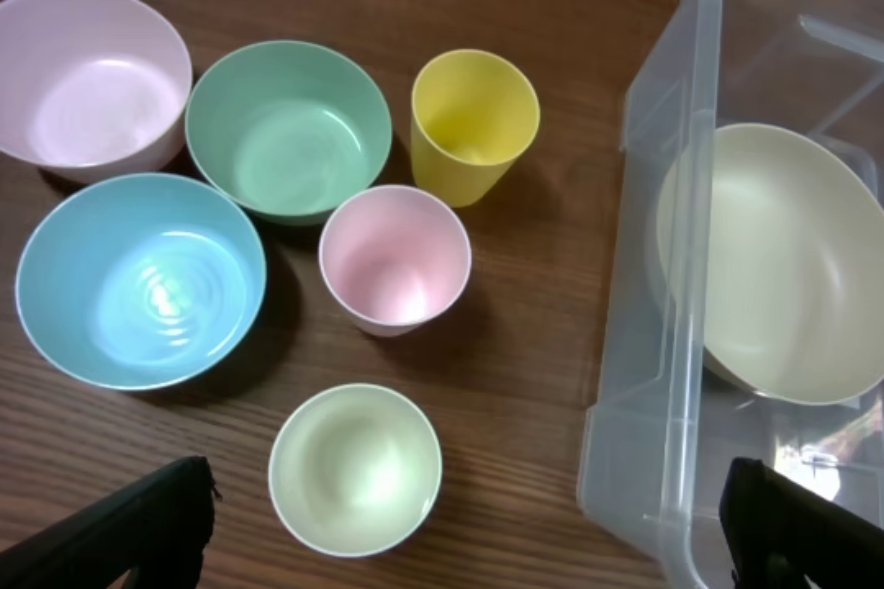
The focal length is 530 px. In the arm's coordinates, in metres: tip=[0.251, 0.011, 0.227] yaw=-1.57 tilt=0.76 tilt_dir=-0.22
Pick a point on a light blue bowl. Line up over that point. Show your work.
Light blue bowl: pixel (139, 283)
Spot straight below the gripper: (388, 460)
Gap right in the image ≈ -0.152 m
Gap up in the image ≈ 0.100 m
Image right, in the arm's axes = (cos(yaw), sin(yaw)) = (cos(-1.57), sin(-1.57)) = (0.001, -1.000)
Image up, in the arm's axes = (-sin(yaw), cos(yaw)) = (1.000, 0.001)
Move = gap right * image right + gap up * image up = -0.152 * (0.001, -1.000) + 0.100 * (1.000, 0.001) = (0.100, 0.152) m
Goal = tip + move = (0.251, 0.011) + (0.100, 0.152) = (0.351, 0.163) m
Length of the move = sqrt(0.100^2 + 0.152^2) = 0.182 m
Already lined up (within 0.02 m)? 0.182 >= 0.02, so no
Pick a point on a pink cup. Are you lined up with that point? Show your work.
Pink cup: pixel (395, 242)
Spot straight below the gripper: (388, 460)
Gap right in the image ≈ -0.003 m
Gap up in the image ≈ 0.131 m
Image right, in the arm's axes = (cos(yaw), sin(yaw)) = (cos(-1.57), sin(-1.57)) = (0.001, -1.000)
Image up, in the arm's axes = (-sin(yaw), cos(yaw)) = (1.000, 0.001)
Move = gap right * image right + gap up * image up = -0.003 * (0.001, -1.000) + 0.131 * (1.000, 0.001) = (0.131, 0.003) m
Goal = tip + move = (0.251, 0.011) + (0.131, 0.003) = (0.382, 0.014) m
Length of the move = sqrt(0.131^2 + 0.003^2) = 0.131 m
Lined up (within 0.02 m)? 0.131 >= 0.02, so no
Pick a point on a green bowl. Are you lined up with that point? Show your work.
Green bowl: pixel (290, 131)
Spot straight below the gripper: (388, 460)
Gap right in the image ≈ -0.077 m
Gap up in the image ≈ 0.216 m
Image right, in the arm's axes = (cos(yaw), sin(yaw)) = (cos(-1.57), sin(-1.57)) = (0.001, -1.000)
Image up, in the arm's axes = (-sin(yaw), cos(yaw)) = (1.000, 0.001)
Move = gap right * image right + gap up * image up = -0.077 * (0.001, -1.000) + 0.216 * (1.000, 0.001) = (0.216, 0.077) m
Goal = tip + move = (0.251, 0.011) + (0.216, 0.077) = (0.467, 0.088) m
Length of the move = sqrt(0.216^2 + 0.077^2) = 0.229 m
Lined up (within 0.02 m)? 0.229 >= 0.02, so no
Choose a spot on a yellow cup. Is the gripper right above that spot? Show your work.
Yellow cup: pixel (475, 103)
Spot straight below the gripper: (388, 460)
Gap right in the image ≈ 0.044 m
Gap up in the image ≈ 0.228 m
Image right, in the arm's axes = (cos(yaw), sin(yaw)) = (cos(-1.57), sin(-1.57)) = (0.001, -1.000)
Image up, in the arm's axes = (-sin(yaw), cos(yaw)) = (1.000, 0.001)
Move = gap right * image right + gap up * image up = 0.044 * (0.001, -1.000) + 0.228 * (1.000, 0.001) = (0.228, -0.044) m
Goal = tip + move = (0.251, 0.011) + (0.228, -0.044) = (0.479, -0.033) m
Length of the move = sqrt(0.228^2 + (-0.044)^2) = 0.232 m
Lined up (within 0.02 m)? 0.232 >= 0.02, so no
